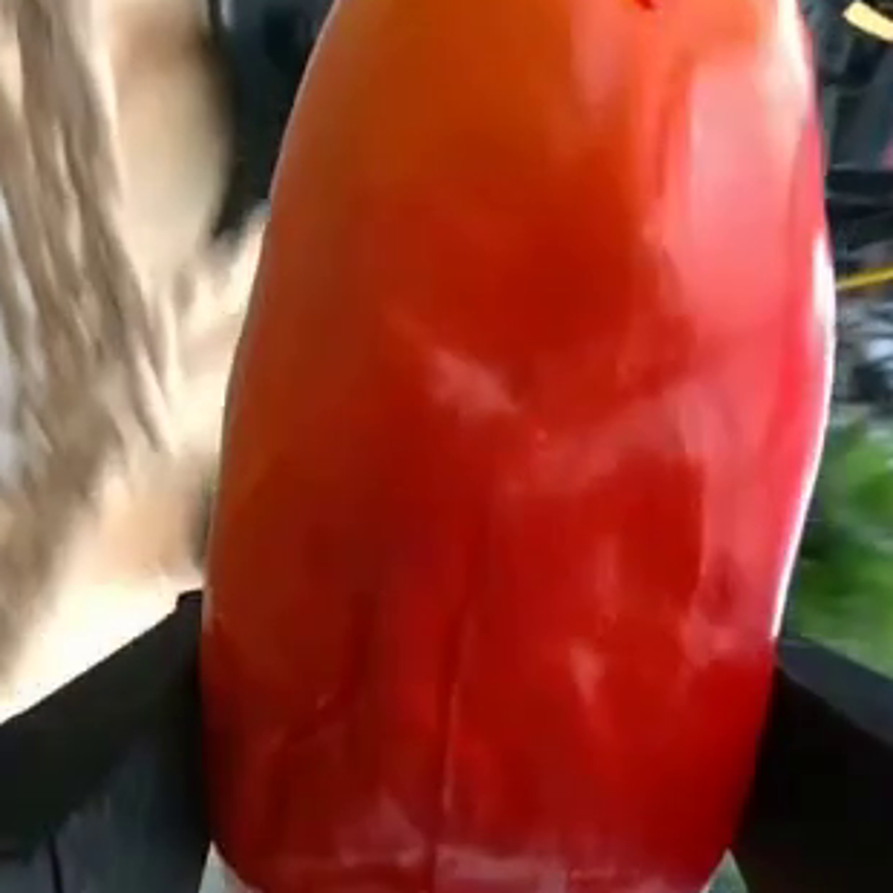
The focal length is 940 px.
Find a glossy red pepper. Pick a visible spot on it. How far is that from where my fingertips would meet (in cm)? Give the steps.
Where the fingertips would meet: at (468, 624), depth ≈ 10.9 cm
Glossy red pepper: at (531, 401), depth ≈ 7.2 cm
Forward = object depth - fingertip depth = 7.2 - 10.9 = -3.7 cm
Right of the fingertips ≈ 0.1 cm
Down from the fingertips ≈ -2.3 cm
Straight-line distance = sqrt(forward^2 + right^2 + down^2) = sqrt((-3.7)^2 + 0.1^2 + (-2.3)^2) = 4.4 cm
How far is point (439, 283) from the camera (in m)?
0.071
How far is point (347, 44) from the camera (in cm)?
7.5
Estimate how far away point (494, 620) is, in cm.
7.4
